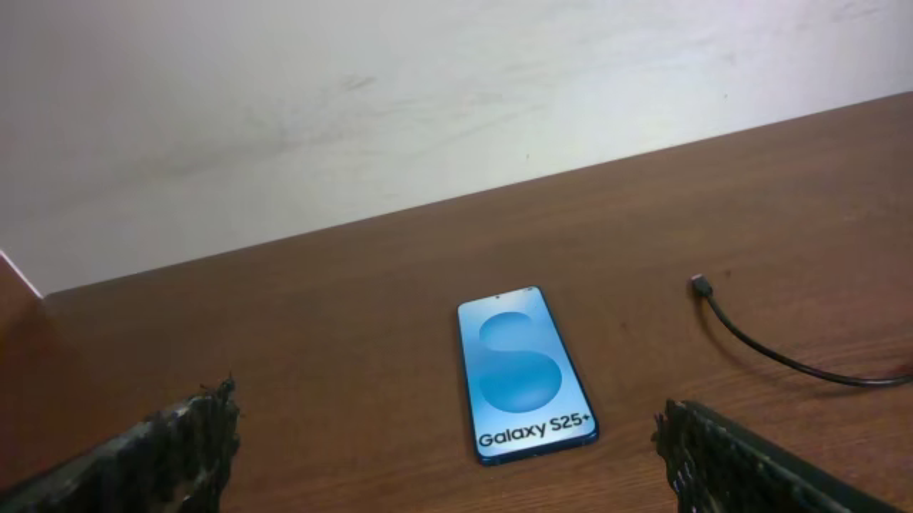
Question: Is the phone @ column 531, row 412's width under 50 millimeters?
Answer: Nope

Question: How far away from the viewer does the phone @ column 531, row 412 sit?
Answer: Approximately 29.7 centimeters

